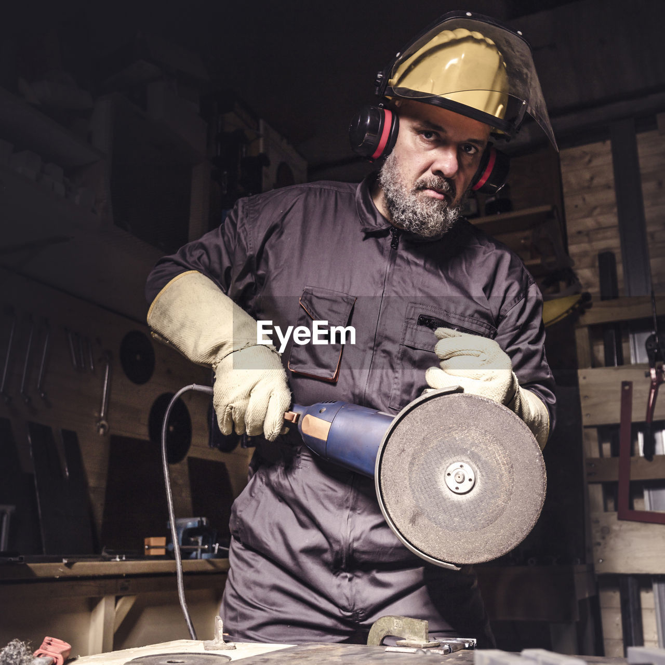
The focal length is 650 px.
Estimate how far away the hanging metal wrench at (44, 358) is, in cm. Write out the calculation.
Opposite edges: (45, 319), (43, 402)
Real size parallel to the image plane ≈ 23.5 cm
Size in the image = √((45 - 43)² + (402 - 319)²) = 83 px
Distance = focal length · real size / size in the image = 650 · 23.5 / 83 = 184.0 cm
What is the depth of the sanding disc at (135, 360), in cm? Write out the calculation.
Opposite edges: (137, 330), (137, 384)
Real size parallel to the image plane ≈ 18.3 cm
Size in the image = 384 - 330 = 54 px
Distance = focal length · real size / size in the image = 650 · 18.3 / 54 = 220.3 cm
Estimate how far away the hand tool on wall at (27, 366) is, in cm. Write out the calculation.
Opposite edges: (29, 317), (24, 404)
Real size parallel to the image plane ≈ 23.9 cm
Size in the image = √((29 - 24)² + (404 - 317)²) = 87 px
Distance = focal length · real size / size in the image = 650 · 23.9 / 87 = 178.6 cm
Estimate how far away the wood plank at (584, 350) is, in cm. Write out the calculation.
Opposite edges: (581, 326), (585, 368)
Real size parallel to the image plane ≈ 17.5 cm
Size in the image = √((585 - 581)² + (368 - 326)²) = 42 px
Distance = focal length · real size / size in the image = 650 · 17.5 / 42 = 270.8 cm
